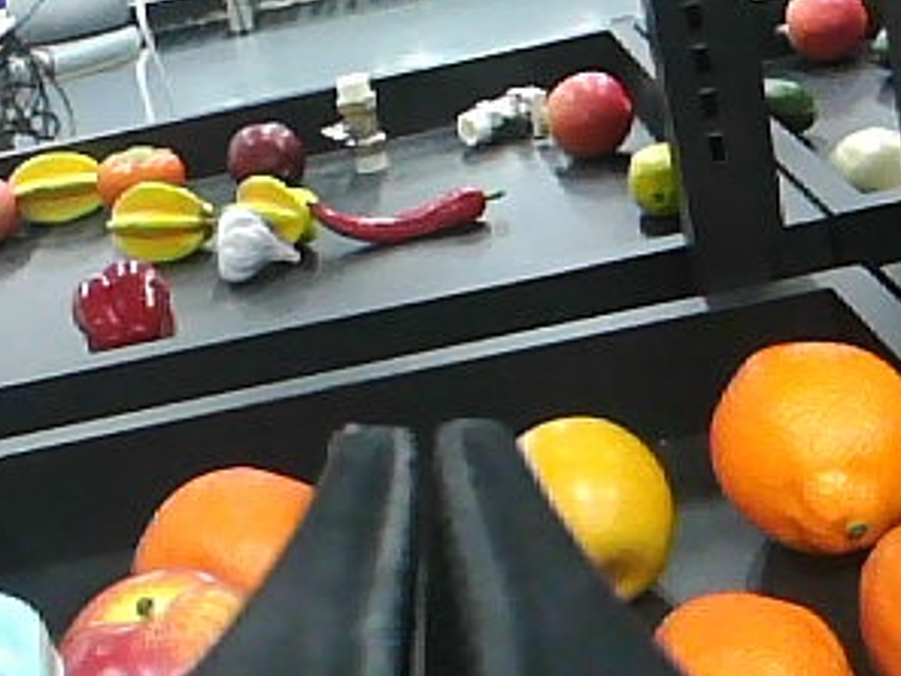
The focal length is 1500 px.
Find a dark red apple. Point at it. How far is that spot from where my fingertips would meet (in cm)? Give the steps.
Where the fingertips would meet: at (411, 541), depth ~ 12.0 cm
Dark red apple: at (259, 147), depth ~ 144.7 cm
Forward = object depth - fingertip depth = 144.7 - 12.0 = 132.7 cm
Right of the fingertips ~ -14.6 cm
Down from the fingertips ~ -4.9 cm
Total distance = sqrt(forward**2 + right**2 + down**2) = sqrt(132.7**2 + (-14.6)**2 + (-4.9)**2) = 133.6 cm
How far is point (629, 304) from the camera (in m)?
0.92
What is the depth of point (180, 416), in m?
0.81
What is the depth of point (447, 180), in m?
1.41
